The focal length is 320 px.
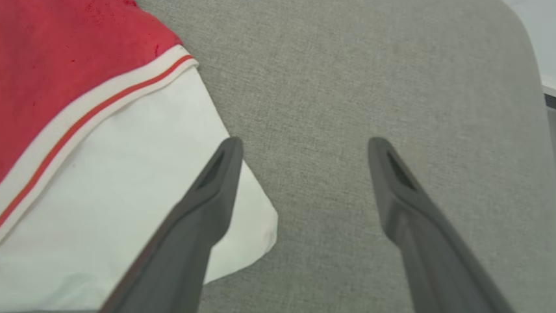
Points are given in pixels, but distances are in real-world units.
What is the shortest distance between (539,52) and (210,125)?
2.347ft

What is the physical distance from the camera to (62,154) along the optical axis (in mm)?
181

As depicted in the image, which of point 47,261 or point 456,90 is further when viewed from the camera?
point 456,90

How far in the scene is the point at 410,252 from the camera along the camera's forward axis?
7.4 cm

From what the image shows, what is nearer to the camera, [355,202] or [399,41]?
[355,202]

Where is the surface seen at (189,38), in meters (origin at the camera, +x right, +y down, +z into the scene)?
(-0.060, -0.080, 0.214)

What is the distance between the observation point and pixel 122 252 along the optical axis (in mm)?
173

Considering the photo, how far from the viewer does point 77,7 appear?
0.203m

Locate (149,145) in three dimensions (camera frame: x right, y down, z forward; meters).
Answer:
(-0.074, -0.007, 0.189)

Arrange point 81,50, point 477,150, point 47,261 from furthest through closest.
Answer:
point 477,150, point 81,50, point 47,261

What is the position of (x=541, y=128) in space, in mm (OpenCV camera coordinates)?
(232, -23, 258)

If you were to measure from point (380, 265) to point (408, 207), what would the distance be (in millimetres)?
133

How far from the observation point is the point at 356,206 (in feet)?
0.666

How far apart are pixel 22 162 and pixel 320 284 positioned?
6.95 inches

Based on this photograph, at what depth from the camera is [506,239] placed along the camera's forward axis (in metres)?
0.218

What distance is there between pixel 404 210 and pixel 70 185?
0.175 m

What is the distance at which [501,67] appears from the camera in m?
0.273

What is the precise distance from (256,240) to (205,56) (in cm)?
12.4

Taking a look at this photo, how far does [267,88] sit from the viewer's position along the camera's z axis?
0.701ft

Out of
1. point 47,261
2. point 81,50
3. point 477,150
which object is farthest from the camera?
point 477,150

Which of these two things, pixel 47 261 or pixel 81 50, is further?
pixel 81 50

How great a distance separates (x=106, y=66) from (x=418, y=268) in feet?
0.661

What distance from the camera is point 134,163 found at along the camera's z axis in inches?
7.30
